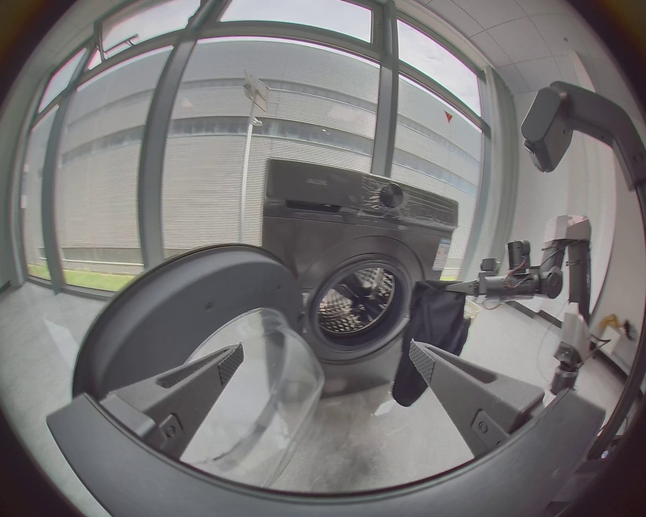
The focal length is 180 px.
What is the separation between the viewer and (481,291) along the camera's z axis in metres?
0.26

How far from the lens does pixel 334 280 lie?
43.8 centimetres

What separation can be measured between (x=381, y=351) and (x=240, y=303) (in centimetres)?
57.8

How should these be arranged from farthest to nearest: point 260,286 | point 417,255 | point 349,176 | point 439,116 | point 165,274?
point 439,116
point 417,255
point 349,176
point 260,286
point 165,274

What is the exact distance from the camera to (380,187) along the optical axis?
0.39m

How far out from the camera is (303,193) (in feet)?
1.13

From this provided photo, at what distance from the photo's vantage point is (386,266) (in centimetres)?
46.2

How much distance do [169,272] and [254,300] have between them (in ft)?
0.38

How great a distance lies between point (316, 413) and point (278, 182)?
2.596 feet

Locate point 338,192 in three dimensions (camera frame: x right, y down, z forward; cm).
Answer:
(3.3, -14.1, 36.2)

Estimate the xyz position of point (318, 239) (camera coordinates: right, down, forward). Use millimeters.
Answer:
(-11, -42, 392)

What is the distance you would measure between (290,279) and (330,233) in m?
0.15

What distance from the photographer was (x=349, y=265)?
1.436ft

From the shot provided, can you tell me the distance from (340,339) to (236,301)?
1.581 feet

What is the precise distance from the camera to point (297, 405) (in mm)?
281

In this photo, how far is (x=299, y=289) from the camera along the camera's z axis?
13.82 inches

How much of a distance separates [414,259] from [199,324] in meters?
0.52

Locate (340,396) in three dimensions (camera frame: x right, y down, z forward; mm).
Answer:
(76, 595, 628)

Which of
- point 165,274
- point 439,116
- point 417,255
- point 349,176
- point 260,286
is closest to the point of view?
point 165,274

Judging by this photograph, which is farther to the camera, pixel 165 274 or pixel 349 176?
pixel 349 176

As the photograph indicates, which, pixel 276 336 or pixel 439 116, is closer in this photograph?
pixel 276 336

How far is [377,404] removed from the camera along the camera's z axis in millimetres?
592

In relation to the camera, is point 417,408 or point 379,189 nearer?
point 379,189
